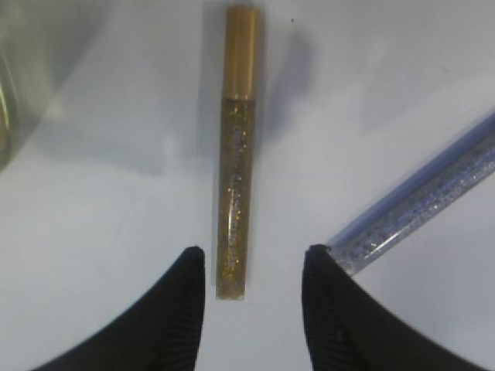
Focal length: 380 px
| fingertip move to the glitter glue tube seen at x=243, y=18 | 0.4 centimeters left, 7.5 centimeters up, 4.5 centimeters forward |
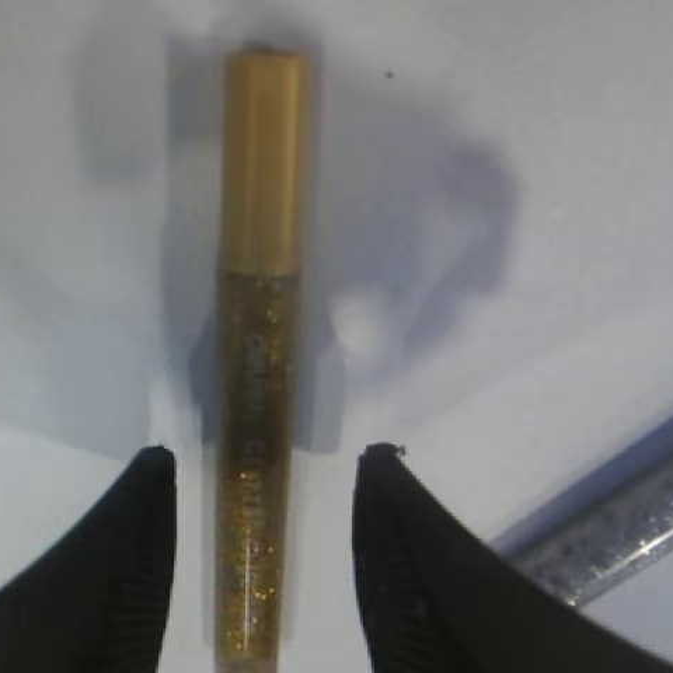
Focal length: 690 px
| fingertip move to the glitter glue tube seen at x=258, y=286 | 0.2 centimeters left, 3.8 centimeters up, 0.1 centimeters forward |
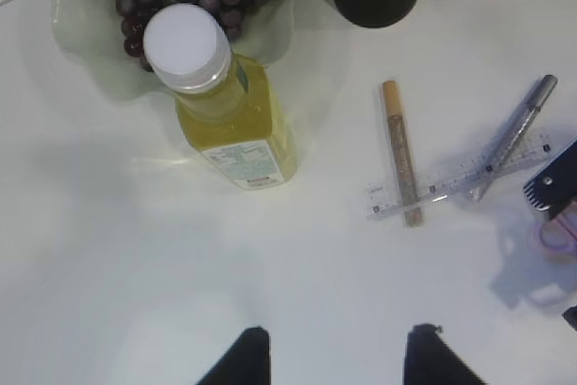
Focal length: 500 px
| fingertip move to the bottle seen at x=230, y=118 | 6.2 centimeters left, 2.7 centimeters up, 20.3 centimeters forward |
